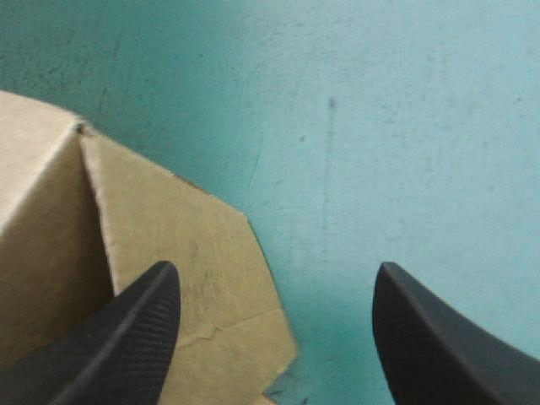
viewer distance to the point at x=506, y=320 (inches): 10
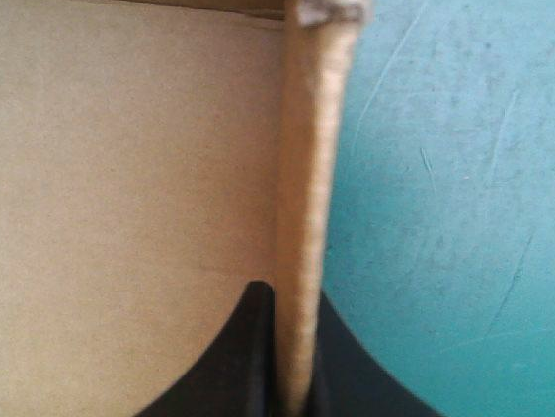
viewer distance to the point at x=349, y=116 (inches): 7
